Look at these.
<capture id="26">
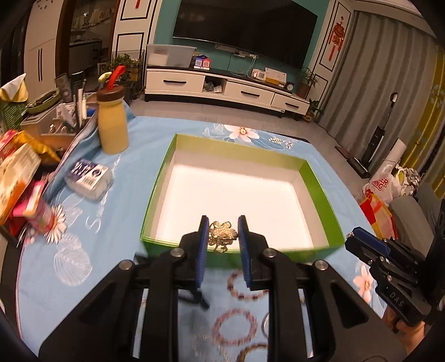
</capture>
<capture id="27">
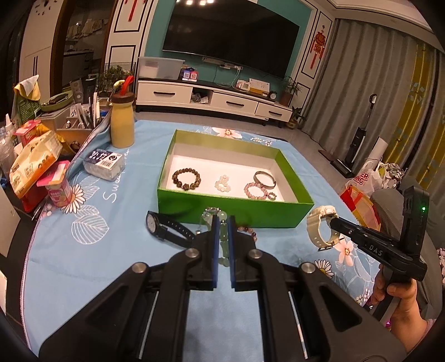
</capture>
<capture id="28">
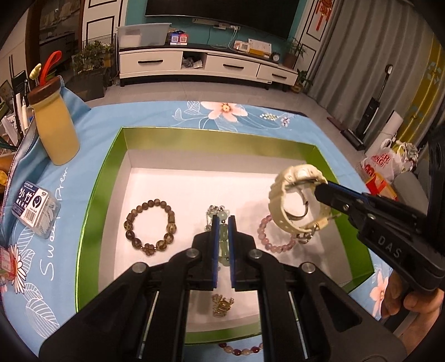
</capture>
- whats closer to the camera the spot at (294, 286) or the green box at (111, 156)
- The spot at (294, 286).
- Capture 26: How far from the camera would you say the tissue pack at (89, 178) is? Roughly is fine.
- Roughly 0.22 meters.
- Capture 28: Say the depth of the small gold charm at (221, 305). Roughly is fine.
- Roughly 0.13 meters.
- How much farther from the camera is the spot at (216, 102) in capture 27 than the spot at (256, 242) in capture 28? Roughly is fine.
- 1.66 meters.
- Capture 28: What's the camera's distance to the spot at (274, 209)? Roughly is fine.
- Roughly 0.13 meters.
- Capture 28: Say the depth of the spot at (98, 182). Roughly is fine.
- Roughly 0.12 meters.
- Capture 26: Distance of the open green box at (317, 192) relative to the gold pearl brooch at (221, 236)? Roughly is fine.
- Roughly 0.24 meters.
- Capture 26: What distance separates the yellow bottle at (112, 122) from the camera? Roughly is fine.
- Roughly 0.28 meters.
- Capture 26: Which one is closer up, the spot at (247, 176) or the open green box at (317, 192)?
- The open green box at (317, 192).
